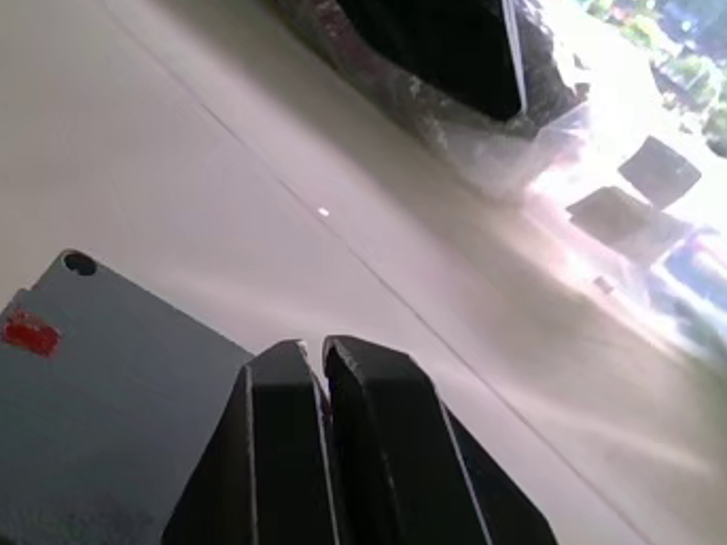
What's the distance from my viewpoint to the lid located at column 75, row 435, in meters? Format: JSON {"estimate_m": 0.127}
From where the camera stands, is the spot at column 153, row 56 or the spot at column 486, row 461 closer? Format: JSON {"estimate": "spot at column 486, row 461"}
how far away is the spot at column 176, row 98 from the camera in this shot
Use meters. Format: JSON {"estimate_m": 0.387}
Please compare the spot at column 575, row 414 and the spot at column 361, row 191 and say which is nearer to the camera. Format: JSON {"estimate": "spot at column 575, row 414"}
